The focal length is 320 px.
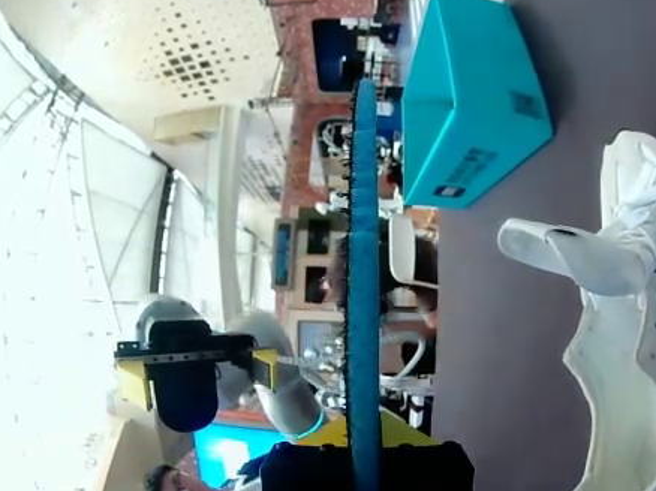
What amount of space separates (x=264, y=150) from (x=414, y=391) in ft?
21.436

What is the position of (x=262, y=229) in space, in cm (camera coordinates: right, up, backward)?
(-164.5, 42.3, -787.6)

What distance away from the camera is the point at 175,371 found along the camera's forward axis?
9.92 inches

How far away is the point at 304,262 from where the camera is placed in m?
7.212

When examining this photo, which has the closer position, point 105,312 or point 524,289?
point 524,289

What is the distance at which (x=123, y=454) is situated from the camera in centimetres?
400.4

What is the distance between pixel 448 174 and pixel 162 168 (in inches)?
356.27

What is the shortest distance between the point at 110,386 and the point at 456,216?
7.306 meters

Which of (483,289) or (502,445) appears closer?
(502,445)

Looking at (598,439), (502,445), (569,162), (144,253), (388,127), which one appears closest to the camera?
(598,439)

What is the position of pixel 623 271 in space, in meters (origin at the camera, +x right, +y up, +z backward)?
(0.143, -0.005, -0.103)

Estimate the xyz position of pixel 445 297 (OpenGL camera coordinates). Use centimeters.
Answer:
(31.0, -13.2, -78.5)

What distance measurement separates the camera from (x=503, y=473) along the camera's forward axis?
0.342 meters

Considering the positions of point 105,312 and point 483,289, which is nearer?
point 483,289

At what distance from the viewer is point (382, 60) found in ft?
18.687

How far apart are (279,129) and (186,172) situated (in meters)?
2.970

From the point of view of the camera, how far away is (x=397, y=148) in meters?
4.789

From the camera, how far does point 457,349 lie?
2.159ft

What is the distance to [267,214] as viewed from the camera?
25.441 ft

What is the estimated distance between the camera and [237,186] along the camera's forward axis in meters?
7.163

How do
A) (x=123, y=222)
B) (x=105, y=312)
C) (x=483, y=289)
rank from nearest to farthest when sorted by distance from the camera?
(x=483, y=289) → (x=105, y=312) → (x=123, y=222)

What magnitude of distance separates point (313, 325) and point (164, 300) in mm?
6935

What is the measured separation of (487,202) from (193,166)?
8423mm
